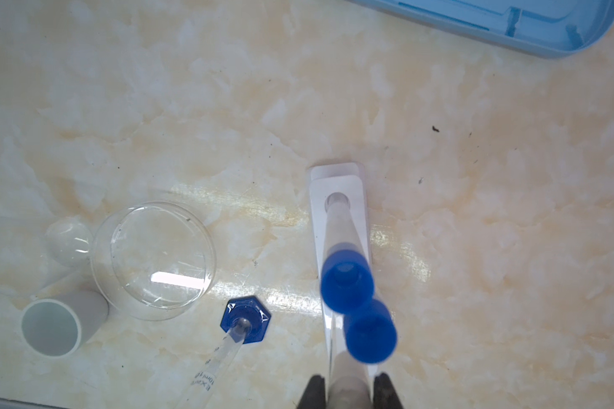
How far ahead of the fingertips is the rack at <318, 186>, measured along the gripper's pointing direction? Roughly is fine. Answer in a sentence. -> Looking down the gripper's axis, the fingertips are behind the rack at <318, 186> by 12 cm.
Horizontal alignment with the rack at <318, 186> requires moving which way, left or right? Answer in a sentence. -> The side of the gripper that the rack at <318, 186> is on is the left.
